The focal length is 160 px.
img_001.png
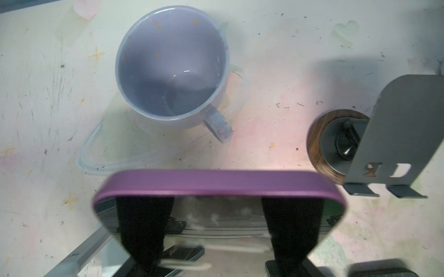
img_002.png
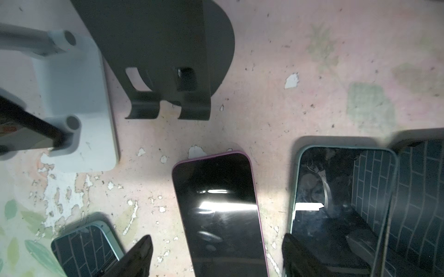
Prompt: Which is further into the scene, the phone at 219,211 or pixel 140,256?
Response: the phone at 219,211

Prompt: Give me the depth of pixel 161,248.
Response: ~16.4 cm

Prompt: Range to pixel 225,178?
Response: ~13.9 cm

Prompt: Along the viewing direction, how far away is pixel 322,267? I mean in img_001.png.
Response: ~18.8 cm

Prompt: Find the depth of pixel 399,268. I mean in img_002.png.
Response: ~13.3 cm

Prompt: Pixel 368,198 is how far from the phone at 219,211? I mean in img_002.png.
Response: ~12.3 cm

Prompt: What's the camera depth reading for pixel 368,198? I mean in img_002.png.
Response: ~12.5 cm

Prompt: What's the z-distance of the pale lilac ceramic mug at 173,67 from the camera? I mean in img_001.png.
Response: ~21.3 cm

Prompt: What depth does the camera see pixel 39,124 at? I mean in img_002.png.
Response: ~9.0 cm

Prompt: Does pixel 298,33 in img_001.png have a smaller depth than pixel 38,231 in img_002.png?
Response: no

